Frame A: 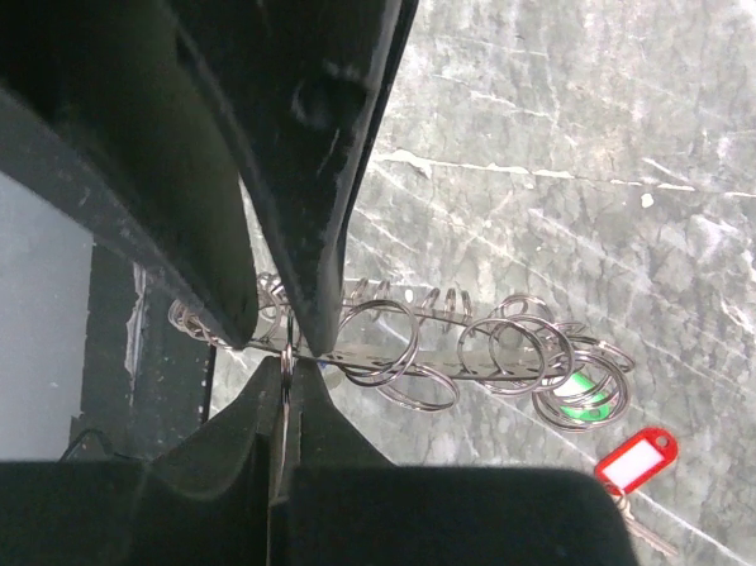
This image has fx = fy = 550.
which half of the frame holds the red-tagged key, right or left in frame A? right
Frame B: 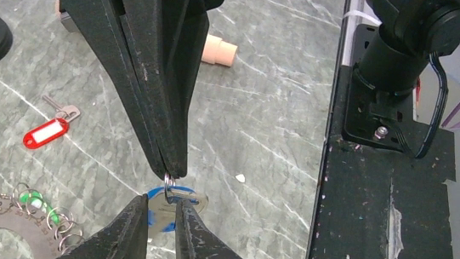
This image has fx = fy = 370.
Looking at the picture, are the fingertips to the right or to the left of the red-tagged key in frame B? right
